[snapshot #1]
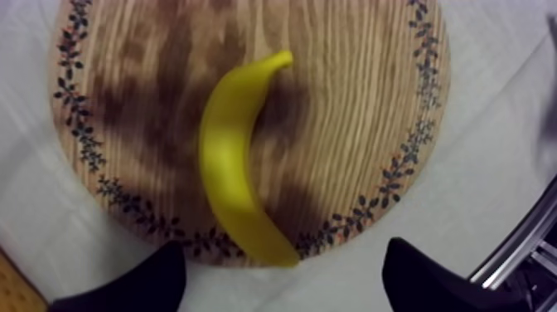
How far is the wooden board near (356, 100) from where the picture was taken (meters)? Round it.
roughly 0.24 m

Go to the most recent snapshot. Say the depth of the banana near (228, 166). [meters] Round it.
roughly 0.21 m

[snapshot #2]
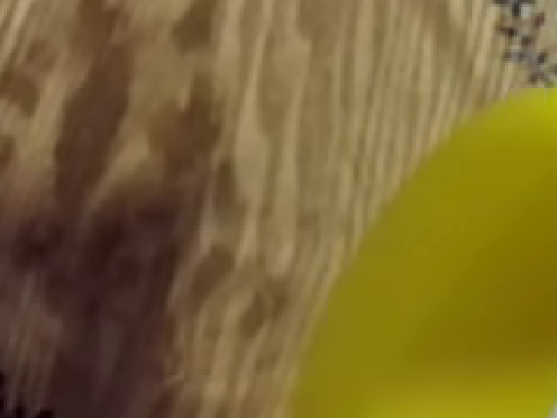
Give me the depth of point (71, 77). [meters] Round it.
roughly 0.36 m

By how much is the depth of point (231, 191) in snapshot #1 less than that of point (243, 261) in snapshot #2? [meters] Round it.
0.15 m

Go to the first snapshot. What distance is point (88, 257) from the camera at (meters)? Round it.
roughly 0.25 m

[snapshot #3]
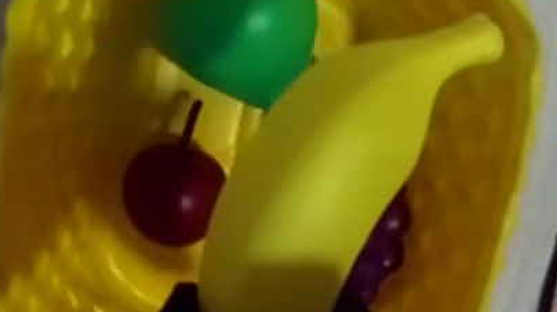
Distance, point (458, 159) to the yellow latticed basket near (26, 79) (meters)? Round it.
roughly 0.18 m

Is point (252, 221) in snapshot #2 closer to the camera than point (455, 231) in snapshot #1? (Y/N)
N

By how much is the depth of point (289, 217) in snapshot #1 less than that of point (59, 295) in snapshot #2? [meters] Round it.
0.11 m

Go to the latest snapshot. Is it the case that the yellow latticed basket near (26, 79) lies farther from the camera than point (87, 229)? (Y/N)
N

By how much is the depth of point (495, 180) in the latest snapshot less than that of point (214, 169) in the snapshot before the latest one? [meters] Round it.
0.16 m

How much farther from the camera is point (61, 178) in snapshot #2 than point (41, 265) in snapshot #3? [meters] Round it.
0.16 m

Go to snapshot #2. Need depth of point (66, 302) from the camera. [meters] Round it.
roughly 0.35 m

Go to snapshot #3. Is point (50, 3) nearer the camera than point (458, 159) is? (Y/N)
Y

